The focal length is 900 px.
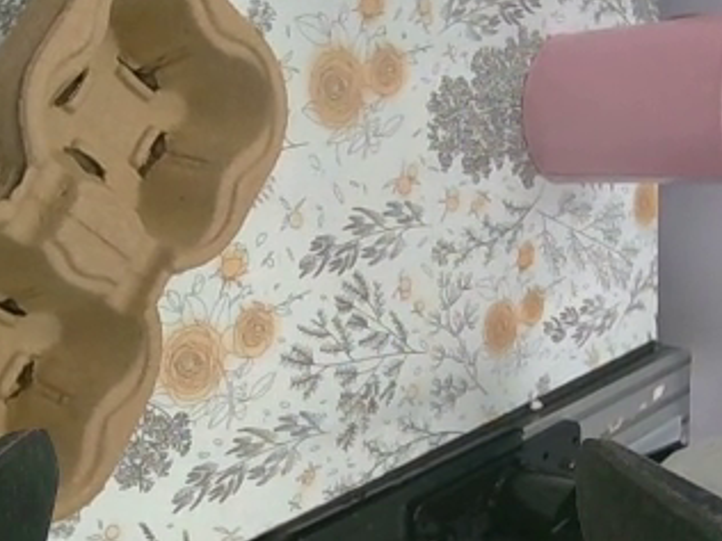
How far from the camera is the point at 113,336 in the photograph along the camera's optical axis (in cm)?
34.0

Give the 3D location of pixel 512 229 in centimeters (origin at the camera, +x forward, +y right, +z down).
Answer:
(63.4, 10.5, -2.8)

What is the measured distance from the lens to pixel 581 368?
0.717 m

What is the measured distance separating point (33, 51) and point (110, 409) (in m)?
0.129

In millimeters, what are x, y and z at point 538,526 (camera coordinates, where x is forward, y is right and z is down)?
(595, 119, 172)

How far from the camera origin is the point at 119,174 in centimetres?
36.8

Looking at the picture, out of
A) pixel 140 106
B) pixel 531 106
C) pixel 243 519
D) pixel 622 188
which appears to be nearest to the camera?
pixel 140 106

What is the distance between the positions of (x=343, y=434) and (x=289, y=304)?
0.092m

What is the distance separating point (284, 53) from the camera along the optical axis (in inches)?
18.66

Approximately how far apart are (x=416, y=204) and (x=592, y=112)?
0.450 feet

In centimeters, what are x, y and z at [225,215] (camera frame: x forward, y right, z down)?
(36.0, -5.5, -2.2)

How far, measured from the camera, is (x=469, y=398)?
61.5cm

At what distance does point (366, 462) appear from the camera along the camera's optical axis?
0.545 meters

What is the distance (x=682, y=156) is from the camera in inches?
22.40

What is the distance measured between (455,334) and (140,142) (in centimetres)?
28.7

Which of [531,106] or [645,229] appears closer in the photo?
[531,106]

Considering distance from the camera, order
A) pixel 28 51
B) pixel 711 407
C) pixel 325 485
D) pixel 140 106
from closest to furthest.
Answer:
pixel 28 51
pixel 140 106
pixel 325 485
pixel 711 407

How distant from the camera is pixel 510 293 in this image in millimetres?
639

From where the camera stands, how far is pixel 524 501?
608 millimetres

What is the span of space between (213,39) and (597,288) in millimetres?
457

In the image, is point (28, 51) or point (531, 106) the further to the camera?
point (531, 106)

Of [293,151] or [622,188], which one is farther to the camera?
[622,188]

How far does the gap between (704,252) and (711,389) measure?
0.422 feet
